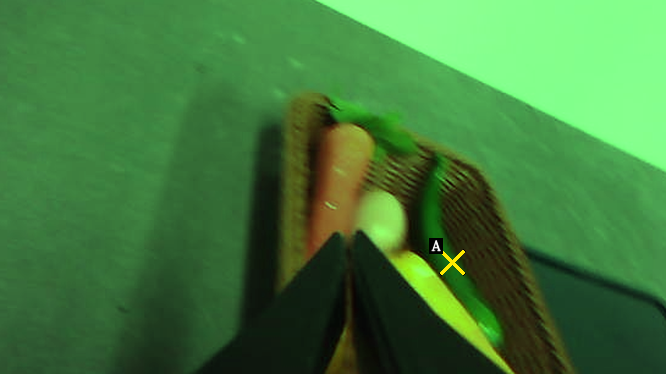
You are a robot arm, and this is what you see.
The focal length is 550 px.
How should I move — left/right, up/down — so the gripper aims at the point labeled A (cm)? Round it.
7 to the right; 17 down
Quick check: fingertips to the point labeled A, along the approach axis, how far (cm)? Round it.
23
